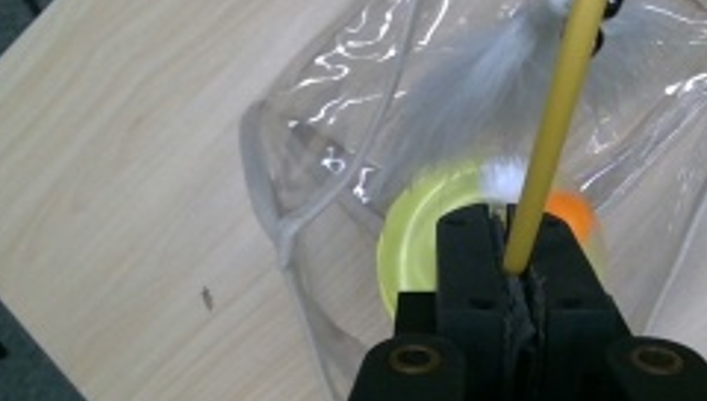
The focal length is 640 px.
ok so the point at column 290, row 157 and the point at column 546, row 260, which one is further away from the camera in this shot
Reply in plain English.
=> The more distant is the point at column 290, row 157.
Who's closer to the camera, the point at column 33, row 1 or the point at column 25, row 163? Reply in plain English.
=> The closer one is the point at column 25, row 163.
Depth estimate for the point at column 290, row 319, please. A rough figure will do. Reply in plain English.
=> It's roughly 422 mm from the lens.
